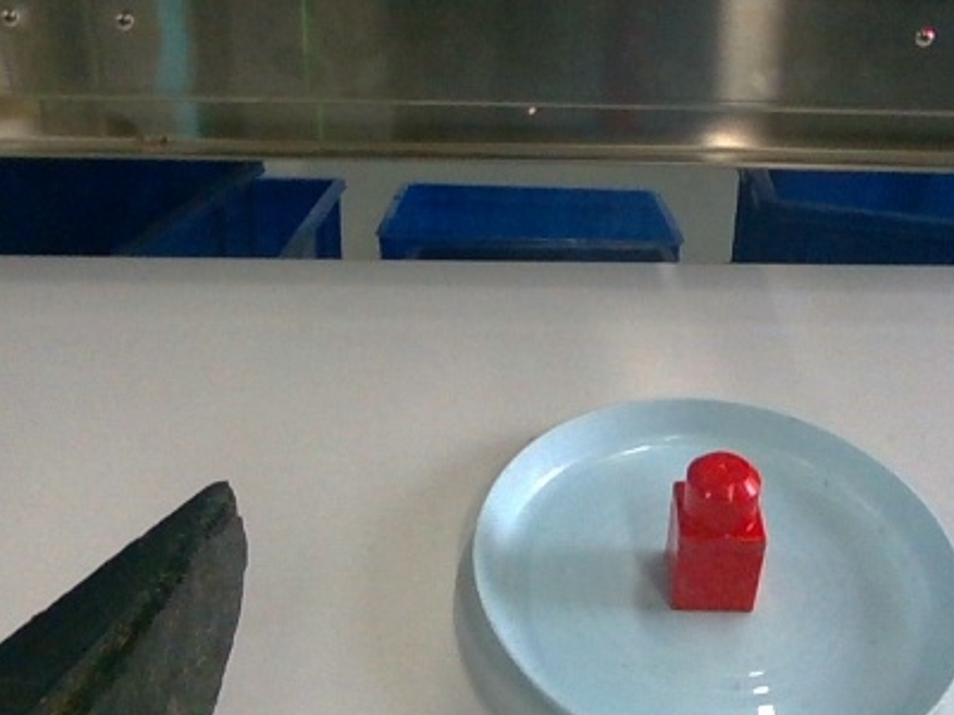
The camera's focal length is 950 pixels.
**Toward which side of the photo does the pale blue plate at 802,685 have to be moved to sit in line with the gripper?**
left

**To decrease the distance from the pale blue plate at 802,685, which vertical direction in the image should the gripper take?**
down

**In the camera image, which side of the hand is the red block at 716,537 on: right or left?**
right

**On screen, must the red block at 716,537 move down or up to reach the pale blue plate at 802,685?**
down

